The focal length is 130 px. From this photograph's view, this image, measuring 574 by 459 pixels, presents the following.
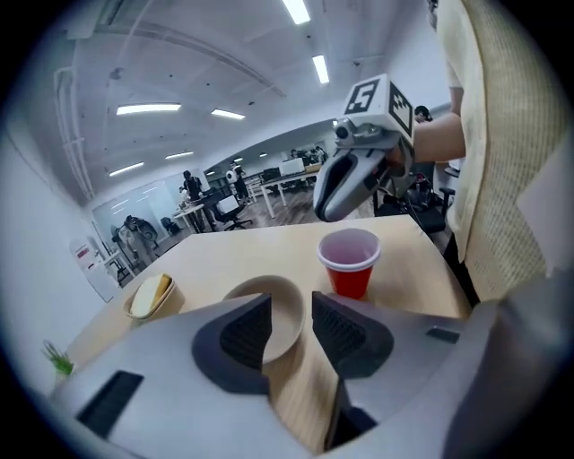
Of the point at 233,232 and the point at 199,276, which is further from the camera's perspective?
the point at 233,232

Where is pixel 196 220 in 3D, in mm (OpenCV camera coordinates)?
(-2305, -172, 2941)

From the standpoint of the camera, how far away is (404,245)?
0.708ft

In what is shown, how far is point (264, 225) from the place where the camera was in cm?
268.4

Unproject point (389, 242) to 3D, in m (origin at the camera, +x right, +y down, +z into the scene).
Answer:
(0.199, 0.029, 0.237)

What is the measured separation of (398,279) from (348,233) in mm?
110

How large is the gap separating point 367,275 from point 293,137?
5216mm

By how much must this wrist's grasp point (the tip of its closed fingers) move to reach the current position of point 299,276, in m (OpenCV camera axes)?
(0.007, 0.035, 0.127)

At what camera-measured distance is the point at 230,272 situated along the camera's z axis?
30.0cm

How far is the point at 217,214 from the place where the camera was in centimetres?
252.3

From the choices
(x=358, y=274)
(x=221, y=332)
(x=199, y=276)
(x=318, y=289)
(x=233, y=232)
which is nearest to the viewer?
(x=221, y=332)

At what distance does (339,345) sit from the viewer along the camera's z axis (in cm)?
6.2

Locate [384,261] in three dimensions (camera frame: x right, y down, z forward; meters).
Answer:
(0.162, 0.058, 0.204)

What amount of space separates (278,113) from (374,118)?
5.050 meters

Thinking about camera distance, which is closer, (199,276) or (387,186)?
(387,186)

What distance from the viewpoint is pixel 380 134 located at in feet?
0.390

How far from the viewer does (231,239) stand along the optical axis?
47.3cm

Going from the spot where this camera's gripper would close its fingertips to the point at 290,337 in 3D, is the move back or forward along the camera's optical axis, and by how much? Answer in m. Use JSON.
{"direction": "forward", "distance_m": 0.034}

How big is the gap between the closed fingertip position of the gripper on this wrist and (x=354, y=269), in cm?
5.9

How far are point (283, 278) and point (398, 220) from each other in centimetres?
31.2

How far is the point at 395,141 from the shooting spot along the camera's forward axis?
0.350 feet

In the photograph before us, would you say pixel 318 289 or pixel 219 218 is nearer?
pixel 318 289

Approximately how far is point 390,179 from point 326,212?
10.9cm

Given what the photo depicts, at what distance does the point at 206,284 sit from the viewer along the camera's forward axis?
27.5 centimetres

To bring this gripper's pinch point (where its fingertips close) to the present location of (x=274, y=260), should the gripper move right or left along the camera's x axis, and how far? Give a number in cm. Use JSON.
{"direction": "left", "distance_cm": 4.4}

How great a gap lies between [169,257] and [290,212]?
8.514 ft

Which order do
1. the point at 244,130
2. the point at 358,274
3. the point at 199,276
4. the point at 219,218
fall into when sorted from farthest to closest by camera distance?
the point at 244,130 → the point at 219,218 → the point at 199,276 → the point at 358,274
